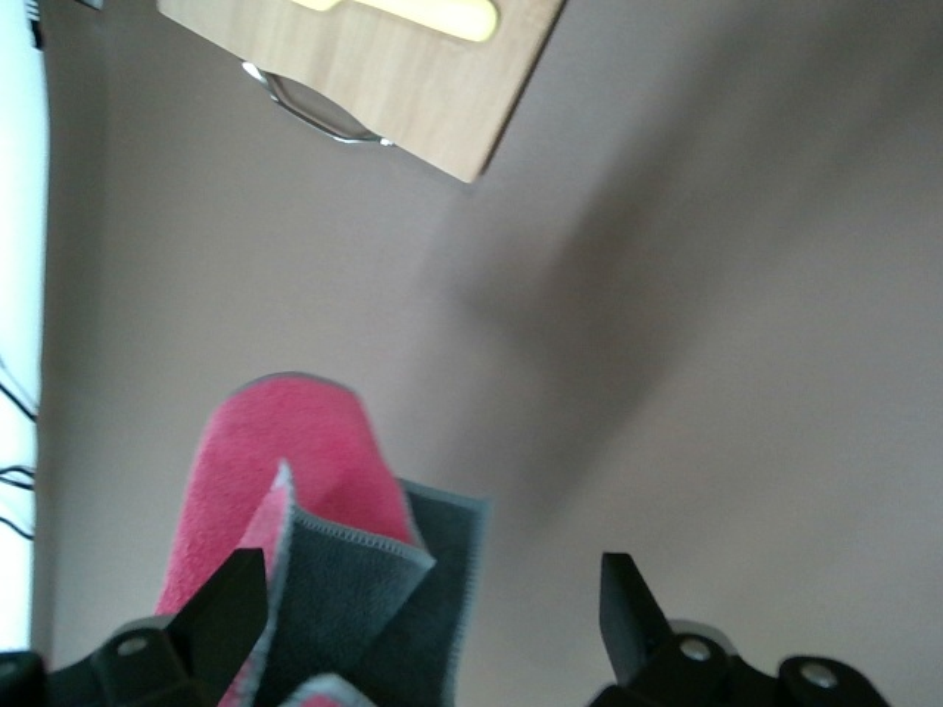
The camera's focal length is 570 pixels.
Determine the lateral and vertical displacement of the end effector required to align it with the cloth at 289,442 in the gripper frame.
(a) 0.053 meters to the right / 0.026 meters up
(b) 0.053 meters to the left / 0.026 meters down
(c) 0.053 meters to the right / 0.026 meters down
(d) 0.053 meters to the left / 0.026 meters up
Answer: d
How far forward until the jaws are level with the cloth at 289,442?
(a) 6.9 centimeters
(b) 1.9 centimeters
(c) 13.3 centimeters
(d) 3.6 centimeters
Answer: d
